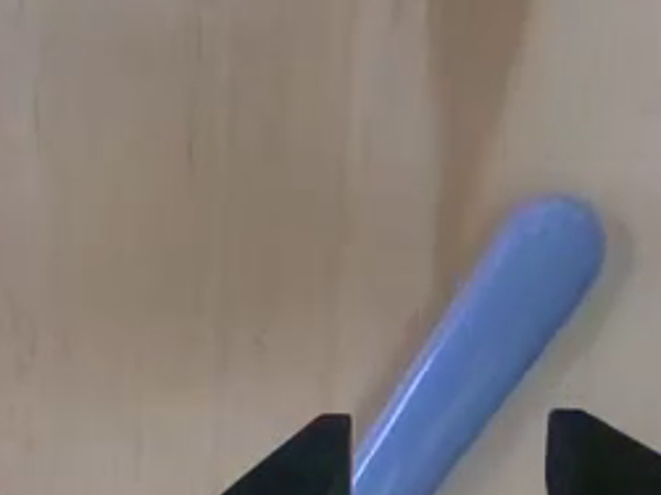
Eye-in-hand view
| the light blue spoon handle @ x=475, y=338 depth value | 0.138 metres. |
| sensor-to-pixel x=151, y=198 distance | 0.130 metres. |
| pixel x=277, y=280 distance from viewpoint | 0.135 metres. |
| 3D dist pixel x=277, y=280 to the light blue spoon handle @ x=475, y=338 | 0.034 metres. |
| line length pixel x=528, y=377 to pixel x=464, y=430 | 0.015 metres. |
